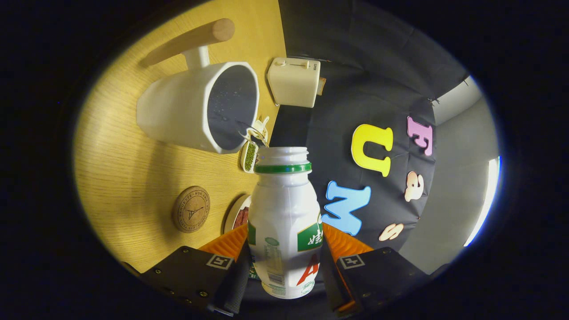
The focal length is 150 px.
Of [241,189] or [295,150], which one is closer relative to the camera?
[295,150]

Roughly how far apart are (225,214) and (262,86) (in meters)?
0.408

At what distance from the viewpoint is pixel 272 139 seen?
69.2 cm

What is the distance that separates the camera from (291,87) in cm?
38.0

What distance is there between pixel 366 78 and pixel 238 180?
3.099ft

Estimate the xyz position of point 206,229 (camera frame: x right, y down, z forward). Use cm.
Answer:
(-16.2, 14.8, 23.5)

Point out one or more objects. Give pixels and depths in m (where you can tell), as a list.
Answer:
- bottle (284, 222): 0.083 m
- table (129, 178)
- cup (195, 109): 0.062 m
- coaster (191, 209): 0.185 m

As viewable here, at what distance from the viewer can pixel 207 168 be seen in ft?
0.756

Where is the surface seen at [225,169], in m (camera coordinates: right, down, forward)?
(-0.131, 0.008, 0.296)

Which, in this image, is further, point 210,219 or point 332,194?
point 332,194

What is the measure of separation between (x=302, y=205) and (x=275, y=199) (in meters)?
0.018

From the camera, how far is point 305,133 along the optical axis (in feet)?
2.225

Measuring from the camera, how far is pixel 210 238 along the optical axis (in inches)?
9.91

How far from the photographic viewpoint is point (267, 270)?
3.51 inches

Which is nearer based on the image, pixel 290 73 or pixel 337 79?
pixel 290 73

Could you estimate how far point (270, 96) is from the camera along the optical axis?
1.473ft

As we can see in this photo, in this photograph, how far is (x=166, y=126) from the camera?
75 mm

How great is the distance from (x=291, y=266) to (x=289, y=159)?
90mm
